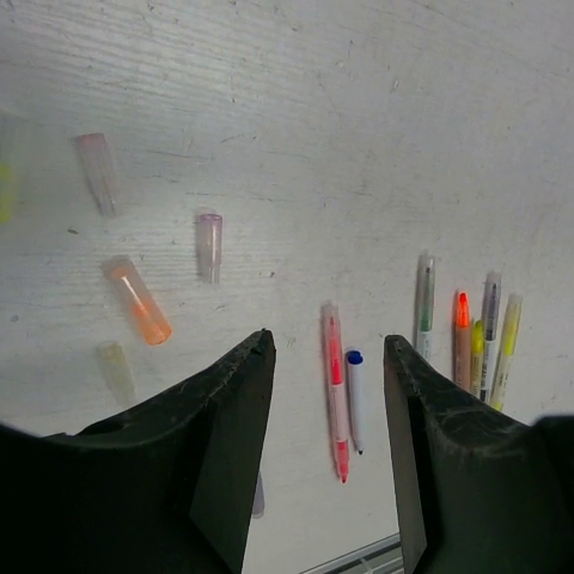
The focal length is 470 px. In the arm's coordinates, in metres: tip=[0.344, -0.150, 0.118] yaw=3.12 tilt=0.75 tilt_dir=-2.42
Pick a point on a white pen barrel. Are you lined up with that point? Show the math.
White pen barrel: at (354, 358)
Where the gripper would land if it went straight down: (215, 257)
Offset right in the picture: about 0.080 m
Offset up in the picture: about -0.081 m
Picture right, in the arm's axes = (cos(yaw), sin(yaw)) = (cos(3.12), sin(3.12)) = (-1.000, 0.022)
Picture up, in the arm's axes = (-sin(yaw), cos(yaw)) = (-0.022, -1.000)
Move = offset right * picture right + offset up * picture up = 0.080 * (-1.000, 0.022) + (-0.081) * (-0.022, -1.000) = (-0.078, 0.083) m
Target = tip + move = (0.344, -0.150) + (-0.078, 0.083) = (0.266, -0.067) m
Distance to move = sqrt((-0.078)^2 + 0.083^2) = 0.114 m
Lined up (within 0.02 m)? 0.114 >= 0.02, so no
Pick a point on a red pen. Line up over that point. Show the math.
Red pen: at (333, 341)
Where the gripper would land if it went straight down: (215, 257)
Offset right in the picture: about 0.063 m
Offset up in the picture: about -0.064 m
Picture right, in the arm's axes = (cos(yaw), sin(yaw)) = (cos(3.12), sin(3.12)) = (-1.000, 0.022)
Picture up, in the arm's axes = (-sin(yaw), cos(yaw)) = (-0.022, -1.000)
Move = offset right * picture right + offset up * picture up = 0.063 * (-1.000, 0.022) + (-0.064) * (-0.022, -1.000) = (-0.062, 0.065) m
Target = tip + move = (0.344, -0.150) + (-0.062, 0.065) = (0.282, -0.085) m
Distance to move = sqrt((-0.062)^2 + 0.065^2) = 0.090 m
Lined up to begin with (within 0.02 m)? 0.090 >= 0.02, so no
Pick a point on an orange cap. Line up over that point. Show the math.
Orange cap: at (463, 305)
Where the gripper would land if it went straight down: (215, 257)
Offset right in the picture: about 0.171 m
Offset up in the picture: about -0.066 m
Picture right, in the arm's axes = (cos(yaw), sin(yaw)) = (cos(3.12), sin(3.12)) = (-1.000, 0.022)
Picture up, in the arm's axes = (-sin(yaw), cos(yaw)) = (-0.022, -1.000)
Move = offset right * picture right + offset up * picture up = 0.171 * (-1.000, 0.022) + (-0.066) * (-0.022, -1.000) = (-0.170, 0.070) m
Target = tip + move = (0.344, -0.150) + (-0.170, 0.070) = (0.174, -0.080) m
Distance to move = sqrt((-0.170)^2 + 0.070^2) = 0.184 m
Lined up to begin with (within 0.02 m)? 0.184 >= 0.02, so no
